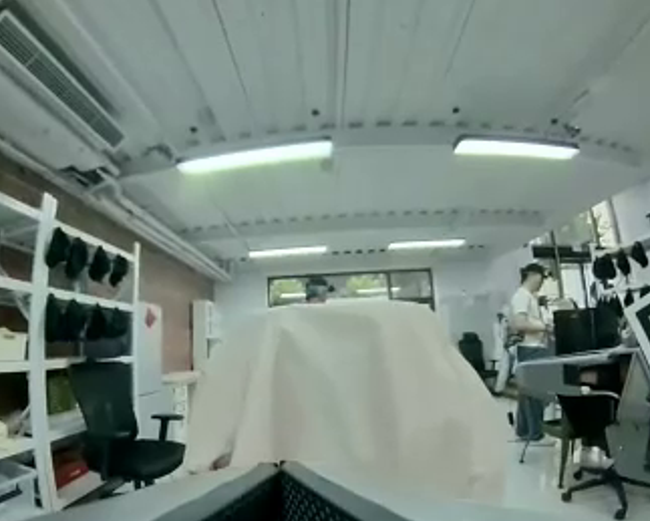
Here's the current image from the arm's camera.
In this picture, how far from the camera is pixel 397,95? Pixel 397,95 sits about 235 cm away.
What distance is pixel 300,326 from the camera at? It's 40 cm away.
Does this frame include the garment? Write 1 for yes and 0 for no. 1
